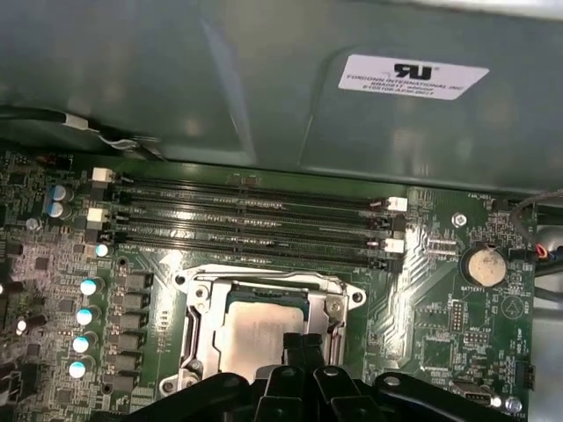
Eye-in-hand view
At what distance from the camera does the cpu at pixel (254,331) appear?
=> ~6.9 inches
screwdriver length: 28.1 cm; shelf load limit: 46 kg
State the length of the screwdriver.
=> 28.1 cm
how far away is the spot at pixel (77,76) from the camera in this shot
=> ~4.1 inches
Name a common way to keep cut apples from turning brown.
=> Tossing the slices in a little lemon juice helps keep them from browning.
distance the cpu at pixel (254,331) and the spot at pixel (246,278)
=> ~1.1 inches
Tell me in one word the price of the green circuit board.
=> Unknown
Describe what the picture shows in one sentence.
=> A black gripper reaches over a green computer motherboard with a processor in its socket, mounted inside a grey metal case.
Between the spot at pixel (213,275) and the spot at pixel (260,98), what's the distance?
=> ~4.2 inches
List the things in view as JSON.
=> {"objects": ["motherboard", "processor", "processor socket", "memory slots", "coin cell battery", "capacitors", "screws", "cables", "white label", "metal case", "black gripper"]}
